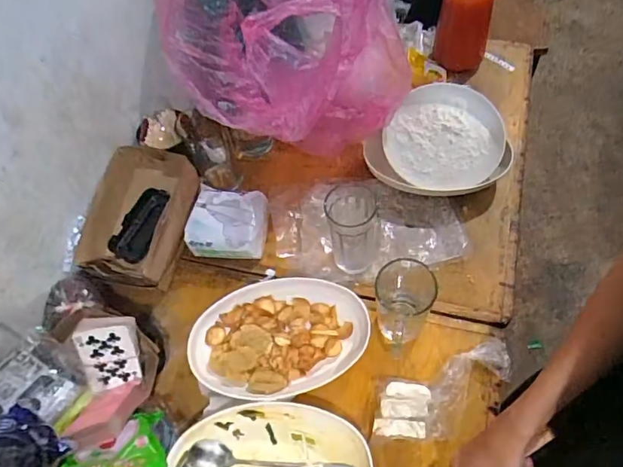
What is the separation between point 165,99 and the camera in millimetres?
807

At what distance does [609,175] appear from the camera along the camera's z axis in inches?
64.02

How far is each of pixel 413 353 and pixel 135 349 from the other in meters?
0.35

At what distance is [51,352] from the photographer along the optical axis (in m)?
0.55

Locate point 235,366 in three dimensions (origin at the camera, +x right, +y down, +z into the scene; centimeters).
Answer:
(-9.7, 17.4, 61.7)

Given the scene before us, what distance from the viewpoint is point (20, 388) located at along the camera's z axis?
54.1 centimetres

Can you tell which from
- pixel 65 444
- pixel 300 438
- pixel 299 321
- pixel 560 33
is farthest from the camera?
pixel 560 33

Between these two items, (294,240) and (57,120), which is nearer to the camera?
(57,120)

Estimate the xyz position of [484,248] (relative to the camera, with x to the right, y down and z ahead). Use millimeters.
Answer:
(258, 23, 681)

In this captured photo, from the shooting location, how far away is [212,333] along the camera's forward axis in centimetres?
65.5

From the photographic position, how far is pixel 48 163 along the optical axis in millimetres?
603

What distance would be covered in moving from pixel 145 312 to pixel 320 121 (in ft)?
1.21

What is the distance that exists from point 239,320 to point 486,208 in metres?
0.41

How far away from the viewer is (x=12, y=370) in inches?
21.00

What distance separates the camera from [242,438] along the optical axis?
23.30 inches

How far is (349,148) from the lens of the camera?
764 millimetres

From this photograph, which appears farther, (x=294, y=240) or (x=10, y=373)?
(x=294, y=240)

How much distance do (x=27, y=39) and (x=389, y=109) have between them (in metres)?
0.45

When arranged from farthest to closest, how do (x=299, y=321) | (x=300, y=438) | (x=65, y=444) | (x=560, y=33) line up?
(x=560, y=33) > (x=299, y=321) > (x=300, y=438) > (x=65, y=444)

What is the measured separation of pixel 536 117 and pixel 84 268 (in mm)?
1568

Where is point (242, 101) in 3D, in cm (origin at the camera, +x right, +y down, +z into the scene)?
(-8.8, -17.4, 63.9)

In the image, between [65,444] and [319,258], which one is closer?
[65,444]

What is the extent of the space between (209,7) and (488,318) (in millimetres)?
548
